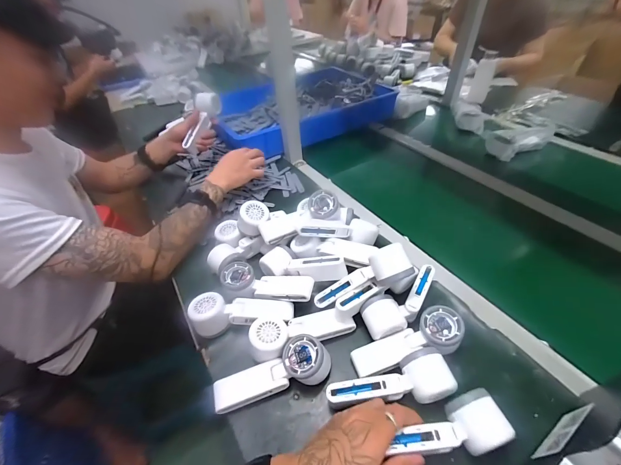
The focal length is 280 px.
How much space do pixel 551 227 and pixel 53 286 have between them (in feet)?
3.393

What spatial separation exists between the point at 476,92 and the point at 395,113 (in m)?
0.336

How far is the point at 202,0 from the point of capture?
5.972 feet

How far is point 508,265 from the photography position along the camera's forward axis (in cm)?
73.0

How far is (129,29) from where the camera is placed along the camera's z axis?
153.9 cm

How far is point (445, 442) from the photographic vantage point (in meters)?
0.314

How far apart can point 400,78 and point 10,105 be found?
4.302 ft

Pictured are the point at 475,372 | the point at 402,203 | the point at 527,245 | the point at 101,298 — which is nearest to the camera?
the point at 475,372

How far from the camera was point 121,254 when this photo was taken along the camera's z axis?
0.488 meters

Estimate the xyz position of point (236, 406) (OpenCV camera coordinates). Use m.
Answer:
(-0.100, 0.235, 0.382)

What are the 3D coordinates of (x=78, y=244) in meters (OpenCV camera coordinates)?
(-0.366, 0.020, 0.447)

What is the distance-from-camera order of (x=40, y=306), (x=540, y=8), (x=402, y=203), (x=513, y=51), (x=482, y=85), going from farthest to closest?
(x=513, y=51) > (x=540, y=8) > (x=482, y=85) > (x=402, y=203) > (x=40, y=306)

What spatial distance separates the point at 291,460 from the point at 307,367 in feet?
0.325

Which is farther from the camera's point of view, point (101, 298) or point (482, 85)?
point (482, 85)

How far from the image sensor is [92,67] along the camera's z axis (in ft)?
4.198

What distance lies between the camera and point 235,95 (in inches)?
48.19

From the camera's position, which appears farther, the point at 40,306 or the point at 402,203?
the point at 402,203

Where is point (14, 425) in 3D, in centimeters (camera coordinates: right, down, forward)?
(-67.0, 43.8, 64.2)

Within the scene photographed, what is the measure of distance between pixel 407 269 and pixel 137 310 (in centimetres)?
77.9

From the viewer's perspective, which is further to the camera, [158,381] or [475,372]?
[158,381]

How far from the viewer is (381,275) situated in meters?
0.434

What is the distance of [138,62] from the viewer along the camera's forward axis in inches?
63.10

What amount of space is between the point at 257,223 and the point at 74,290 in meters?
0.393
